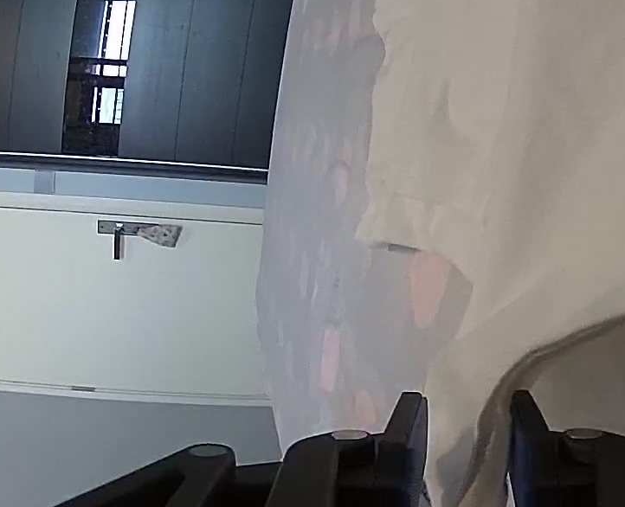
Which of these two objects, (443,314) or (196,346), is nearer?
(443,314)

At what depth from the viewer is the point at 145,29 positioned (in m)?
2.518

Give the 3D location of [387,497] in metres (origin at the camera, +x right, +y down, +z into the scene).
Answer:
(0.011, 0.040, 0.100)

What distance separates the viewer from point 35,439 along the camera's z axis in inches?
96.27

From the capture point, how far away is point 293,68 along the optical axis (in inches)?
50.03

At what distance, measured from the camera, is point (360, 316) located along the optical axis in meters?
0.529

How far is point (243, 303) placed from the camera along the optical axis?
9.327 feet

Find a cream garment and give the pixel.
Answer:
(600, 22)

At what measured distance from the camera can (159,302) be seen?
278.4cm

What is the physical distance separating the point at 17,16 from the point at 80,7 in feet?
0.954

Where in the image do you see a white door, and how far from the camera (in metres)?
[55, 292], 2.697 metres

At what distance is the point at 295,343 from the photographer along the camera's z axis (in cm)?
94.1

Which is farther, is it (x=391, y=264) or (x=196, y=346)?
(x=196, y=346)

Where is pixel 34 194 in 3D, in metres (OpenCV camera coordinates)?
(-1.201, -0.243, 2.571)

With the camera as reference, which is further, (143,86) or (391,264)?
(143,86)

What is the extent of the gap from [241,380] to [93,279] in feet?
2.683

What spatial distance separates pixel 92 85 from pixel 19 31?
1.392 ft

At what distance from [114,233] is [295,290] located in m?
1.907

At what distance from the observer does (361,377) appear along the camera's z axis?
0.515 m
